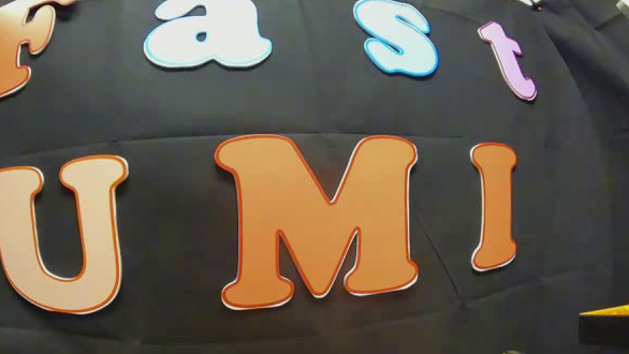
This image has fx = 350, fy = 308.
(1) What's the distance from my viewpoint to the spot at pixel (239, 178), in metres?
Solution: 0.520
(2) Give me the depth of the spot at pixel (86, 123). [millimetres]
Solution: 461
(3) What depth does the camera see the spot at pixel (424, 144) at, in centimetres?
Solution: 65.2
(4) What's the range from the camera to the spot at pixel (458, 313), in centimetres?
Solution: 62.7
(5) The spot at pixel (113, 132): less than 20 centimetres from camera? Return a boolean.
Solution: false
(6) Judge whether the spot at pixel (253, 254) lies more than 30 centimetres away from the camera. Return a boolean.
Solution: true
